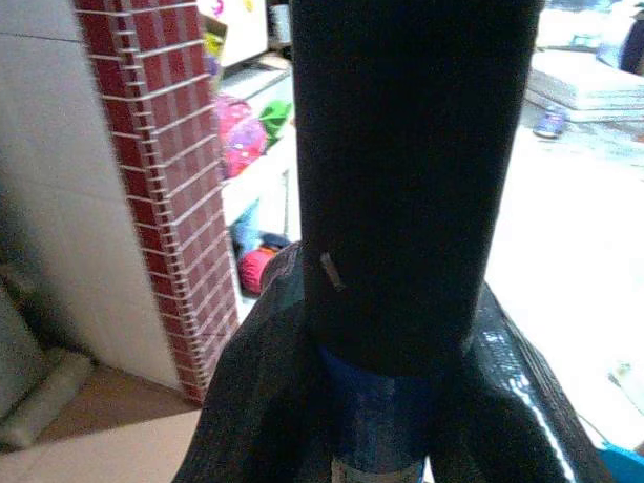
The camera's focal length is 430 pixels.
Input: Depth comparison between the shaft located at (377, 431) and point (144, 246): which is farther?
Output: point (144, 246)
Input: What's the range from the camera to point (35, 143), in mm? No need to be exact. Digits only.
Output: 674
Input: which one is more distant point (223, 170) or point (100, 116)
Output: point (223, 170)
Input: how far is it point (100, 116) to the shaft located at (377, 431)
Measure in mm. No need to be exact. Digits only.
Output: 639
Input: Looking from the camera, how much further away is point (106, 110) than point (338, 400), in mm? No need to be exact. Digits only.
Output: 510
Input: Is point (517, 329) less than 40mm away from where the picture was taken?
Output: No.
